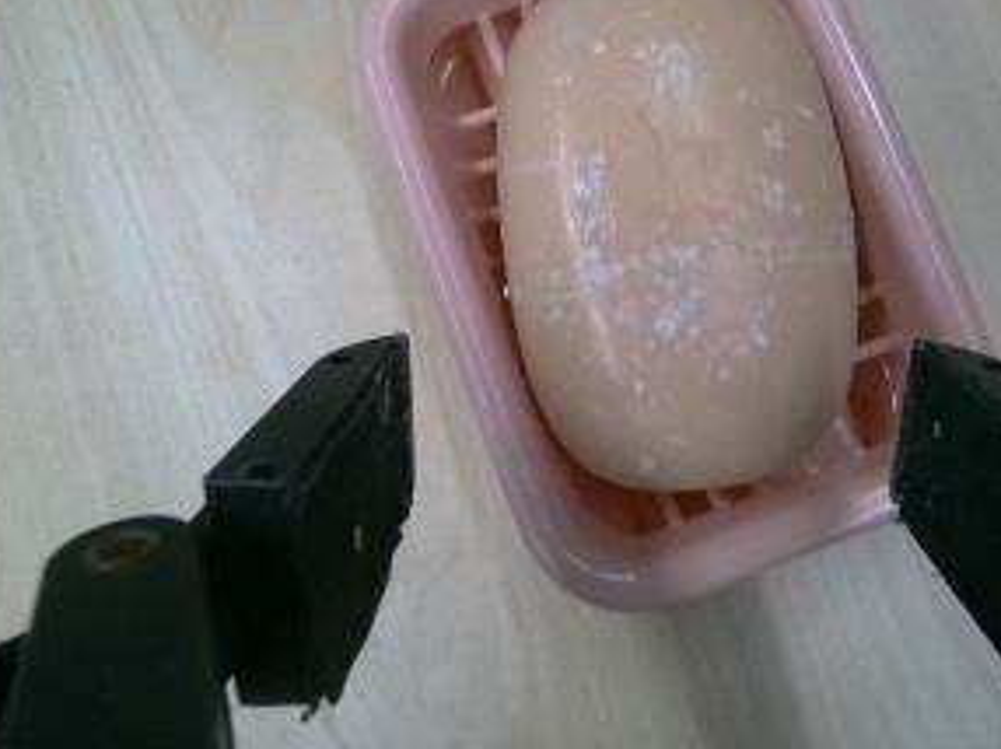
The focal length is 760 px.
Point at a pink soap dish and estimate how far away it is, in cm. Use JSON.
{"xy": [638, 547], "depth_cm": 12.5}
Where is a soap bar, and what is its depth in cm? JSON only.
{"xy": [677, 215], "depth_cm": 11.7}
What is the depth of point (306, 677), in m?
0.068
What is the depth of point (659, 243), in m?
0.117
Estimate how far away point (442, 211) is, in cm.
12.9
